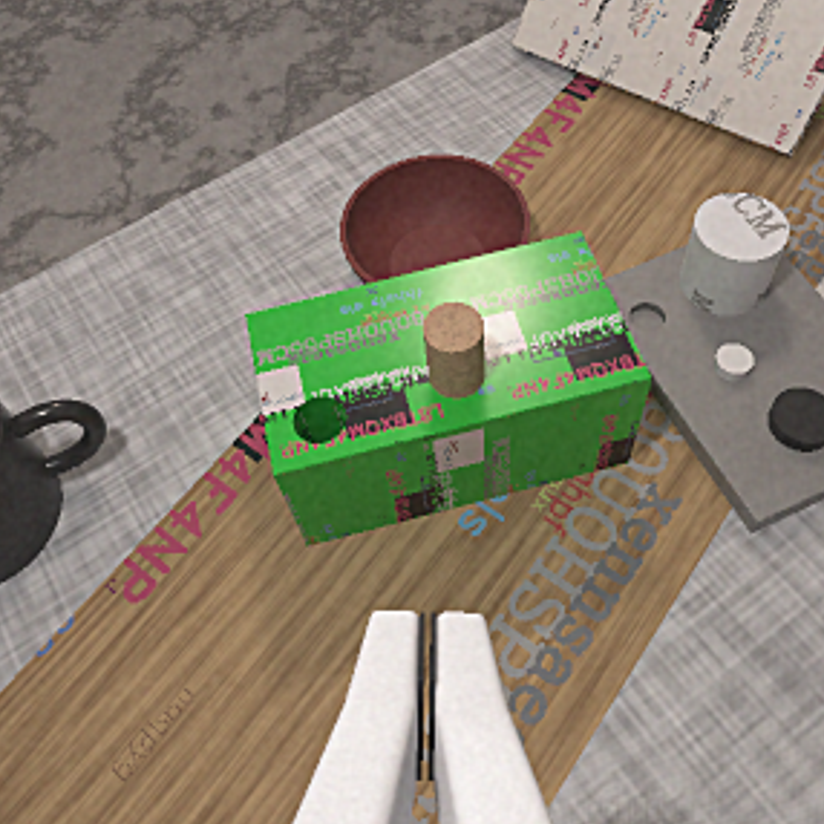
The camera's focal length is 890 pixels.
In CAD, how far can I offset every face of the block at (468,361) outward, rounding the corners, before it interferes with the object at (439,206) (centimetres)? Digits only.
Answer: 1
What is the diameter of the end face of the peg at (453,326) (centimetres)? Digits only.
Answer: 2
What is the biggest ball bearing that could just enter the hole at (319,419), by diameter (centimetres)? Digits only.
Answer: 2
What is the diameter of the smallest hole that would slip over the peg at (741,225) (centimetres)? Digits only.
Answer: 4
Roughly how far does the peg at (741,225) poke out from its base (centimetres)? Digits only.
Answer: 4
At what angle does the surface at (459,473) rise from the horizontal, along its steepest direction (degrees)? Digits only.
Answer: 90
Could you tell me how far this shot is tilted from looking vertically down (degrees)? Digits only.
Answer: 30
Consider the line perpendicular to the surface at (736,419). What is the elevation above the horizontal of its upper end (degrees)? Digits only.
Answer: 90
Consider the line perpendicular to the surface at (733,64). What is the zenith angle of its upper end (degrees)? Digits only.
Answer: 43
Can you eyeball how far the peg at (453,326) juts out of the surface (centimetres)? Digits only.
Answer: 3
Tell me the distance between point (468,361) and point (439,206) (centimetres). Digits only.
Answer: 18
